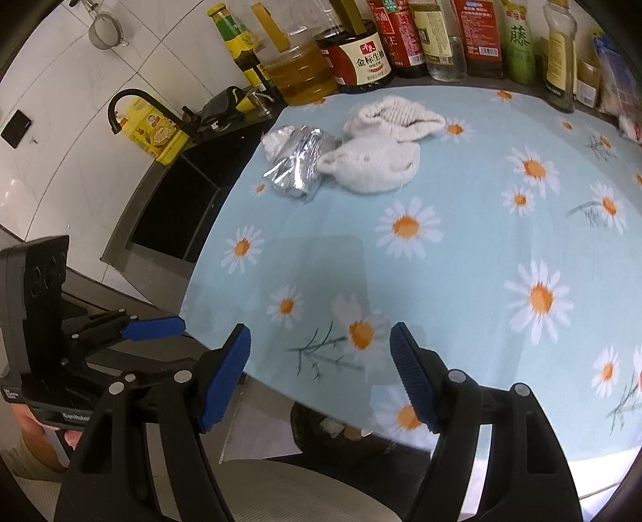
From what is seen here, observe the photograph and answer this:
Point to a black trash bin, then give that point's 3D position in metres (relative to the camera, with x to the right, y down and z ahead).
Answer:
(332, 430), at (0.036, 0.405, 0.513)

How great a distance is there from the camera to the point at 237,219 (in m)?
0.308

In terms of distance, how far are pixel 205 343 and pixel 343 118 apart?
0.346 meters

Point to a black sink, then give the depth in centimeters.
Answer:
(176, 209), 62.2 centimeters

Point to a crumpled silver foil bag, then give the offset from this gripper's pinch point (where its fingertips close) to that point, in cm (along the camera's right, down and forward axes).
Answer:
(301, 164), offset (-1.8, -13.7, 10.0)

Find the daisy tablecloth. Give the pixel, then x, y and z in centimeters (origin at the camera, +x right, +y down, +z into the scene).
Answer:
(461, 249), at (11.4, -1.3, 17.3)

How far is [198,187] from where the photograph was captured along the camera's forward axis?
0.664m

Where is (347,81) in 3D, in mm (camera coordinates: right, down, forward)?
(45, -290, 304)

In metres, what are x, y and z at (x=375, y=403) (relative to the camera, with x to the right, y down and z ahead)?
(0.042, 0.100, 0.157)

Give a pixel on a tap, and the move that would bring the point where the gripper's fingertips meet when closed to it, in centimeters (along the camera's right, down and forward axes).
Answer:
(140, 93), offset (-43.9, -46.3, 24.0)

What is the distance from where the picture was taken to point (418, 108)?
0.650ft

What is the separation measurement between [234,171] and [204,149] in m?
0.107

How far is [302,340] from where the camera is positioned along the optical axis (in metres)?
0.202

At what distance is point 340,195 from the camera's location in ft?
0.810

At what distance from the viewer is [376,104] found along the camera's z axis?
0.683 ft

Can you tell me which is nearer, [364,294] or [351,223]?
[364,294]

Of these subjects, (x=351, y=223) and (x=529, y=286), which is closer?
(x=529, y=286)

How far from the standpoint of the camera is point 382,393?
0.158 metres

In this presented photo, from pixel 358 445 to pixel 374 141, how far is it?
59.4cm

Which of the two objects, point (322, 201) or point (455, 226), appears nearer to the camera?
point (455, 226)

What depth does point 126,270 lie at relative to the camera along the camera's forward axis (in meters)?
0.455

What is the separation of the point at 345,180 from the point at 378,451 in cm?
52.3

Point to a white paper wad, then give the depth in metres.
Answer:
(277, 138), 0.274 metres
